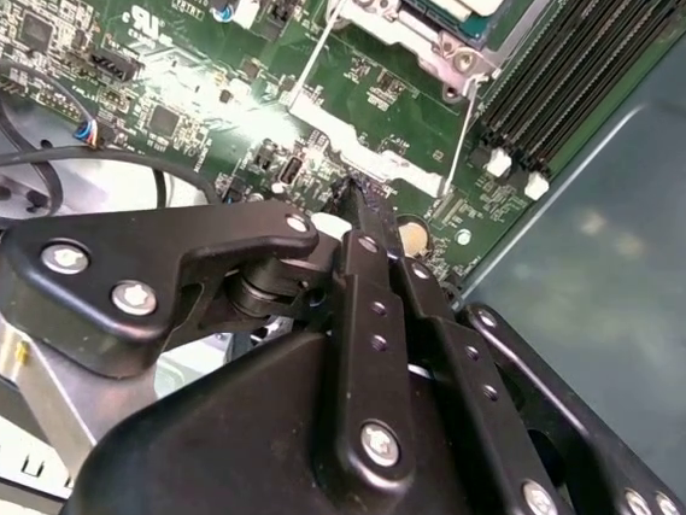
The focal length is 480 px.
lens-to-green motherboard near (186, 75) distance: 7.7 inches
farther of pixel (195, 50) and pixel (375, 442): pixel (195, 50)
depth order pixel (473, 340) vs pixel (476, 192) - farther: pixel (476, 192)
